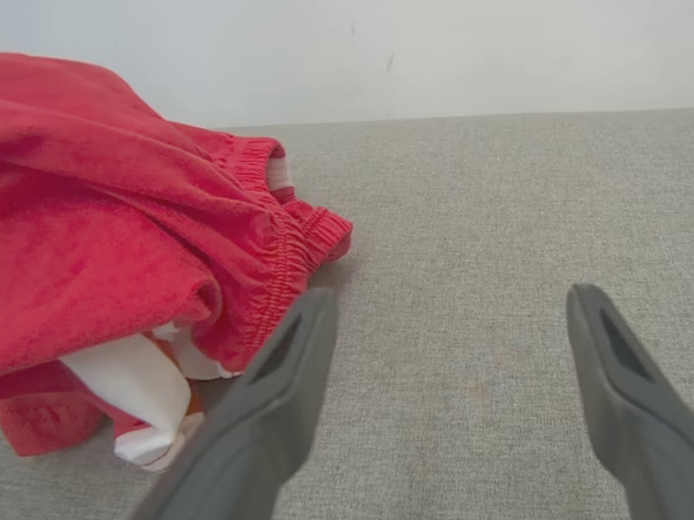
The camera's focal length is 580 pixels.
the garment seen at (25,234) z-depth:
19.4 centimeters.
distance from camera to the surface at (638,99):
57.0 centimeters.
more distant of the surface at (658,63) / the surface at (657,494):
The surface at (658,63).
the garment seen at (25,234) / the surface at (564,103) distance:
54.1 centimeters.
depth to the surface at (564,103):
59.2 centimeters.
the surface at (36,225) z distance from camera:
19.6 centimeters.
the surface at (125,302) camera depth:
18.7 centimeters.
